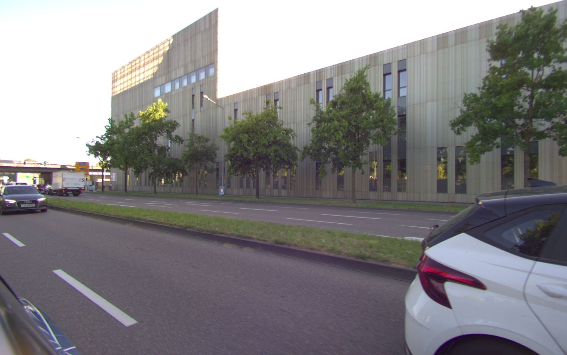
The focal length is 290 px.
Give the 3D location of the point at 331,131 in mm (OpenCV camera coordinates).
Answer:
(3411, -2849, 19243)

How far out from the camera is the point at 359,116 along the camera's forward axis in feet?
68.3

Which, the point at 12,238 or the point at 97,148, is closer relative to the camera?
the point at 12,238

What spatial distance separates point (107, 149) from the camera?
148 ft

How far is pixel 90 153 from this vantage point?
51.3 meters

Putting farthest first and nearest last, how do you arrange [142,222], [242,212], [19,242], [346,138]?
[346,138] > [242,212] > [142,222] > [19,242]

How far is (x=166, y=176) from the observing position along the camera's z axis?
4506 centimetres

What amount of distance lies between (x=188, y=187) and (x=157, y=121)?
12852mm

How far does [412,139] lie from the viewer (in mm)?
25466

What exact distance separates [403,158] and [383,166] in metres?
1.92

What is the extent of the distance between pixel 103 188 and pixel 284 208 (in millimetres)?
59206

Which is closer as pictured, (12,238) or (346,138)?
(12,238)

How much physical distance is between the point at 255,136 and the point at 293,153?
3.72 m

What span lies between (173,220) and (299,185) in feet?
80.1

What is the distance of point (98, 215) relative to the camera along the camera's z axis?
12.2 m

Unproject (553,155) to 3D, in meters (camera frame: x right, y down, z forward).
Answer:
(18.23, -1.35, 19.57)

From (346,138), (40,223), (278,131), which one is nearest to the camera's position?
(40,223)

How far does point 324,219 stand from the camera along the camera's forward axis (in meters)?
12.4

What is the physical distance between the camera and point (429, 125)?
24.6 metres

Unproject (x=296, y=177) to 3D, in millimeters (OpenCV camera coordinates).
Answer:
(1910, 167, 33452)

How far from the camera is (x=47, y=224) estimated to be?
1065 cm

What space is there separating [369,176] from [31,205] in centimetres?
2488

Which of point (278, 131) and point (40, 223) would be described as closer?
point (40, 223)
